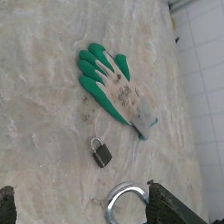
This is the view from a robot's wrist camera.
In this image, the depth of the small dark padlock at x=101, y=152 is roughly 41.7 centimetres.
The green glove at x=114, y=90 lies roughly 37.7 centimetres from the fingertips.
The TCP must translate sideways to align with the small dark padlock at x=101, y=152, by 3.6 centimetres to the right.
